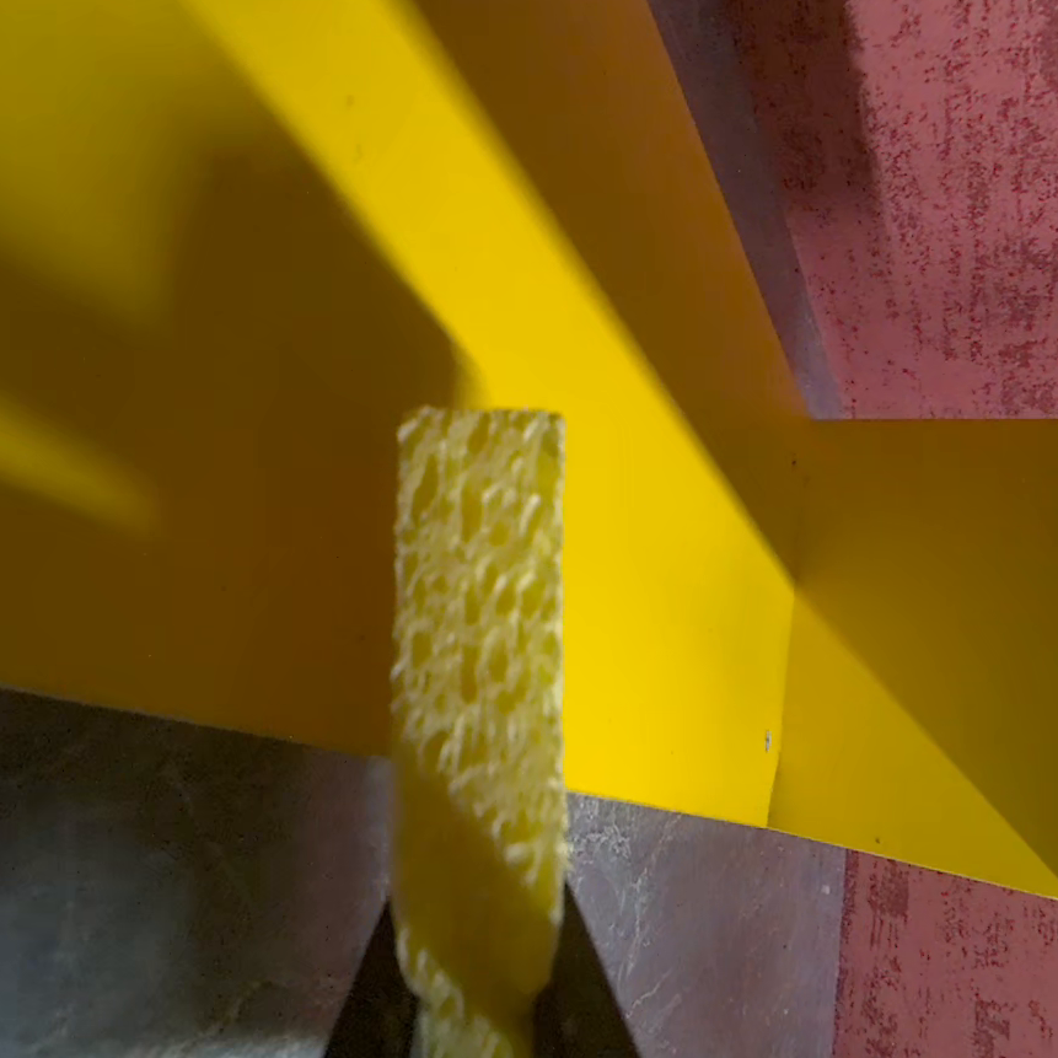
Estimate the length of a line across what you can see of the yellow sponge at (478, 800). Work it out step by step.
True span ≈ 1.6 cm
Edges: (395, 800), (564, 800)
Span in the image = 564 - 395 = 169 px
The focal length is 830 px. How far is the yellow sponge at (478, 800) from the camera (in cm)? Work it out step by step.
Distance from the camera = focal length * true span / span in the image = 830 * 1.6 / 169 = 7.9 cm
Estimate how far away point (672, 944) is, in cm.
31.3
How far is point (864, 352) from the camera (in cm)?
61.0
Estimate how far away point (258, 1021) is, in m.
0.13
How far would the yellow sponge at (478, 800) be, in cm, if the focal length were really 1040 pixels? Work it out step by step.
Distance from the camera = focal length * true span / span in the image = 1040 * 1.6 / 169 = 9.8 cm
